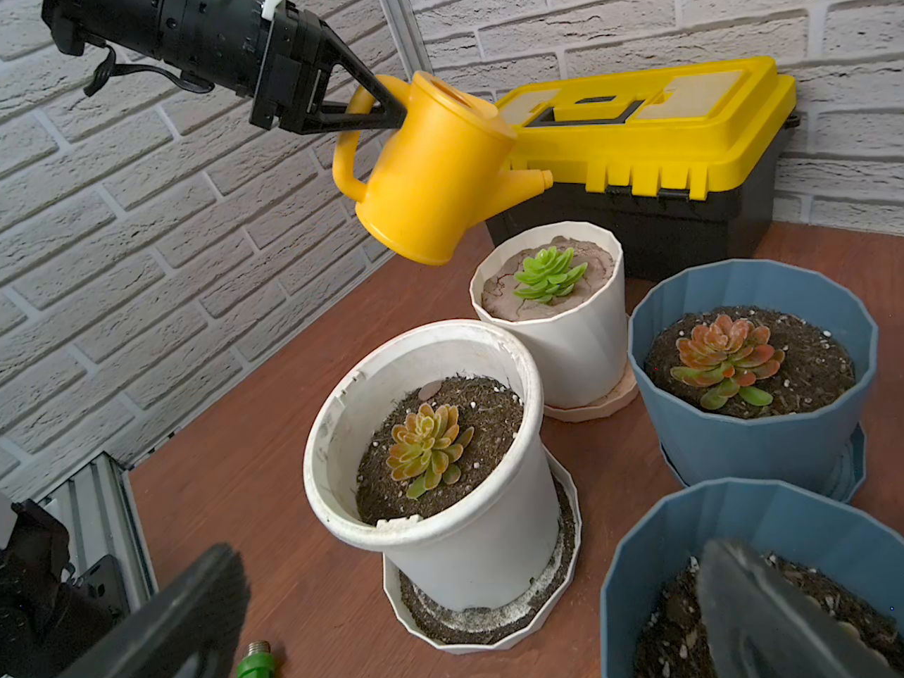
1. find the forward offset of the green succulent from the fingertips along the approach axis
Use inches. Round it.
12 inches.
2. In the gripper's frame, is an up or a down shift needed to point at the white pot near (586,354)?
In gripper coordinates, the vertical direction toward the white pot near (586,354) is down.
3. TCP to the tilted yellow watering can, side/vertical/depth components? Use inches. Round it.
Left by 1 inch, up by 0 inches and forward by 12 inches.
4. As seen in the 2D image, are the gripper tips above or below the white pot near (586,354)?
In the 2D image, the gripper tips are below the white pot near (586,354).
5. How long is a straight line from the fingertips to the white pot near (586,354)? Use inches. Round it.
12 inches.
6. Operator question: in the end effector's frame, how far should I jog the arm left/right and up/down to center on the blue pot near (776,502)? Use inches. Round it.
To center the blue pot near (776,502) on the tool axis, the gripper moves 6 inches to the right and 4 inches down.
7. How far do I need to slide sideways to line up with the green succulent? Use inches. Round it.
Right by 2 inches.
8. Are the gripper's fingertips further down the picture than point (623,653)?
No.
